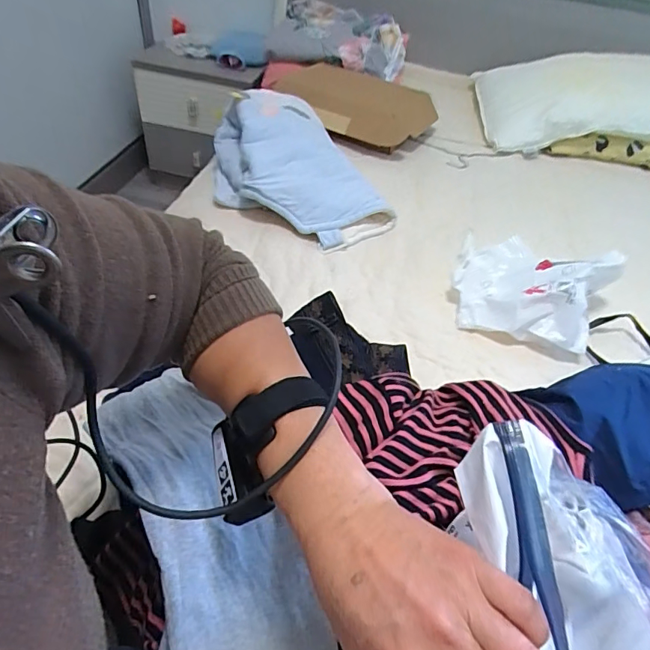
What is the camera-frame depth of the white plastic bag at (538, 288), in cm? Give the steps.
Opposite edges: (464, 241), (620, 277)
Actual size parallel to the image plane ~ 29.2 cm
Size in the image = sqrt((620 - 464)**2 + (277 - 241)**2) = 160 px
Focal length ~ 470 px
Depth = focal length * actual size / size in the image = 470 * 29.2 / 160 = 85.8 cm
